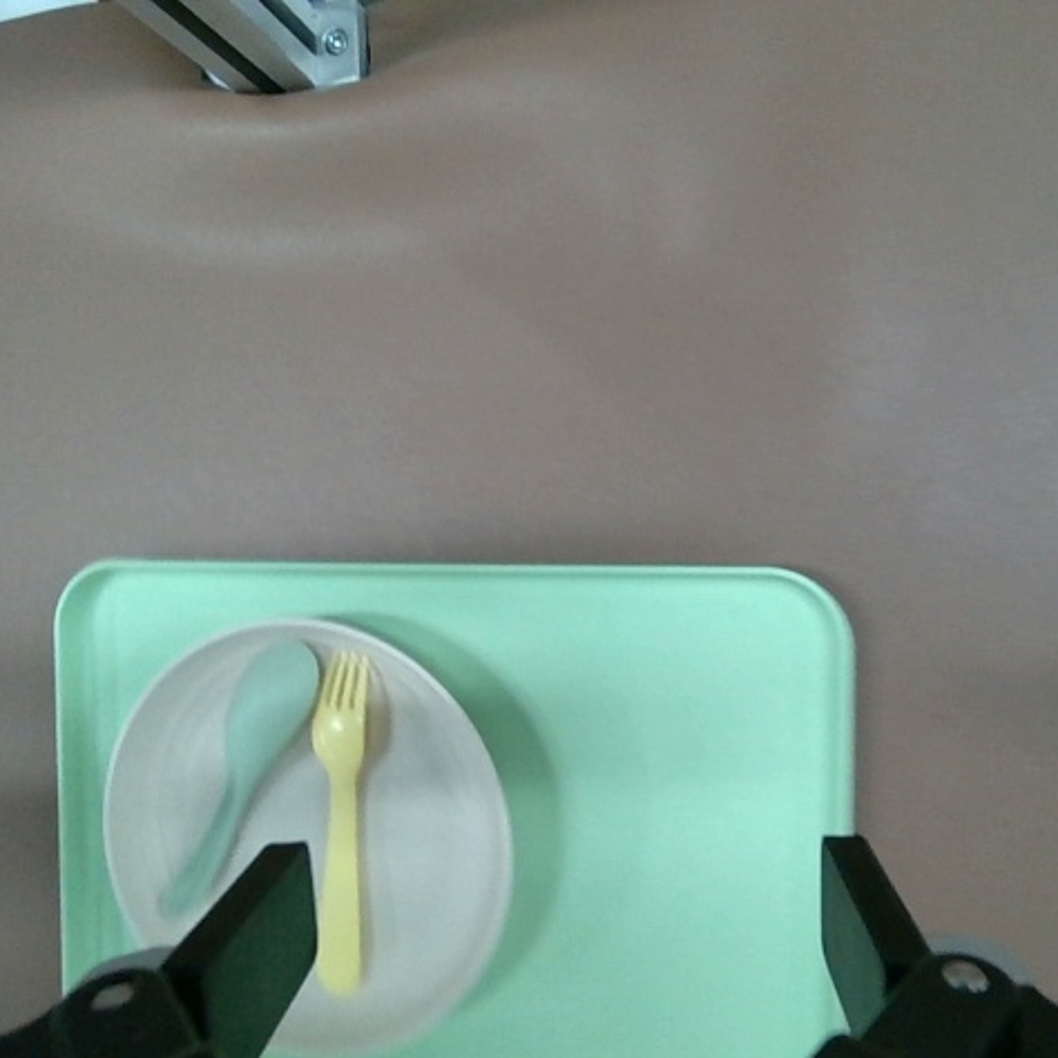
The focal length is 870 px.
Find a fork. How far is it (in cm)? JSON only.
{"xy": [340, 715], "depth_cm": 38.5}
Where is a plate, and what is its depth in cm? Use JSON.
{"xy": [434, 835], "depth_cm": 39.5}
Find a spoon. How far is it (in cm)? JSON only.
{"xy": [271, 704], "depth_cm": 37.8}
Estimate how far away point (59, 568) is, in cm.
43.2
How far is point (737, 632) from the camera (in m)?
0.371
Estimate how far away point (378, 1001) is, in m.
0.400
